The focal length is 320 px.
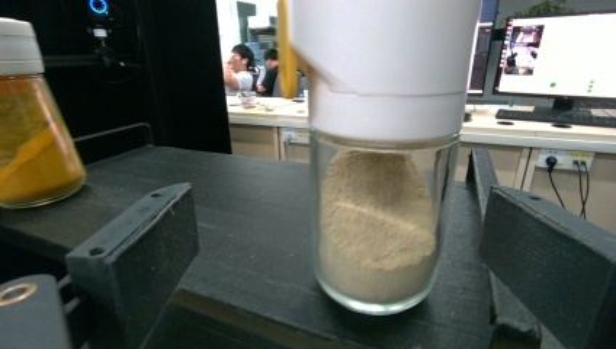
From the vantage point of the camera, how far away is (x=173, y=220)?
8.1cm

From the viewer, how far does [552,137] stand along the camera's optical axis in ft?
4.197

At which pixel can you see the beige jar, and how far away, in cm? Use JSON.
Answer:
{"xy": [381, 218], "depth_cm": 11.6}

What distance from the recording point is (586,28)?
4.909ft

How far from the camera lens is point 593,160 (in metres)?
1.271

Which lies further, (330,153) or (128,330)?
(330,153)

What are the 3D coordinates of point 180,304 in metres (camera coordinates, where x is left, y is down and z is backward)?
(0.062, 0.064, -0.155)

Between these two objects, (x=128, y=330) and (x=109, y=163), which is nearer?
(x=128, y=330)

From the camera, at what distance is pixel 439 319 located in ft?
0.434

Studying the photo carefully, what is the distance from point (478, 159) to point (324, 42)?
0.189 metres

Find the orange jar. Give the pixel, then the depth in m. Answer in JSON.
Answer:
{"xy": [32, 138], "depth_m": 0.226}

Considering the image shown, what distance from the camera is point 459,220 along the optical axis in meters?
0.210

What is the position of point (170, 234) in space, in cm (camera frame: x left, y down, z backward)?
(3.4, 1.5, -7.9)

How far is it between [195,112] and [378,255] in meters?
1.486

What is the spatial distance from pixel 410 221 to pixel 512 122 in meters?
1.610

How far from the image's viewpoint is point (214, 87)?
1.500 m

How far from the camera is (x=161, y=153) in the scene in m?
0.371

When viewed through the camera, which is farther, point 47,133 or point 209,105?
point 209,105

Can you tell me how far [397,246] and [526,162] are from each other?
1.532m
